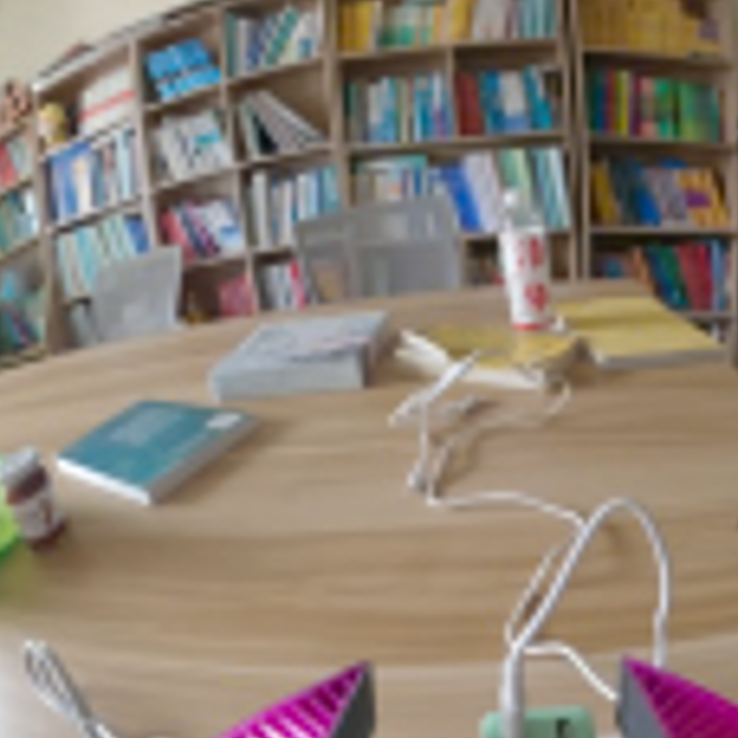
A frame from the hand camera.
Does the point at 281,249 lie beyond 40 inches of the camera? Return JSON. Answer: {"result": true}
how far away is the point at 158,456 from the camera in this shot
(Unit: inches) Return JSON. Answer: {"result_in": 23.1}
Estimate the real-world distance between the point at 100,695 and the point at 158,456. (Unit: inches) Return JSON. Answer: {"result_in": 12.2}
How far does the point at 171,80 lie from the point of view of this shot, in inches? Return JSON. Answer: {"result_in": 77.1}
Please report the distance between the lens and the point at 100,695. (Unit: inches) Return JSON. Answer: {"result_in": 11.9}
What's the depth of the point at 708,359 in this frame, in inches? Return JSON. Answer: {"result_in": 24.5}
